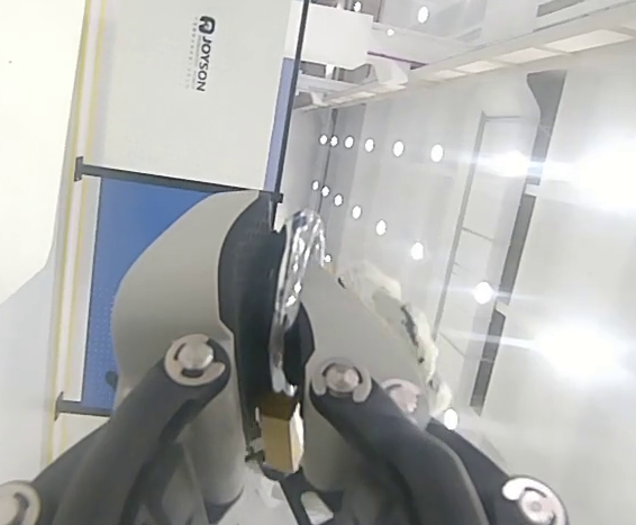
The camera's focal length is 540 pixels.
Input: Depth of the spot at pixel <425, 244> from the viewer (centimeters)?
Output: The camera is 744.2 cm from the spot at pixel <425, 244>.
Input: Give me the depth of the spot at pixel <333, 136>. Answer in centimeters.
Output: About 812.6 cm.
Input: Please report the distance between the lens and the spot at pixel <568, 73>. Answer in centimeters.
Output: Approximately 565.0 cm.
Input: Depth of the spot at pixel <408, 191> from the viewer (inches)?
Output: Roughly 307.9 in.
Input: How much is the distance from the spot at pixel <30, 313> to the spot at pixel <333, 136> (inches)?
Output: It comes to 239.8 in.
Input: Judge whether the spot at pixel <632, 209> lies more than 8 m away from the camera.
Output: No
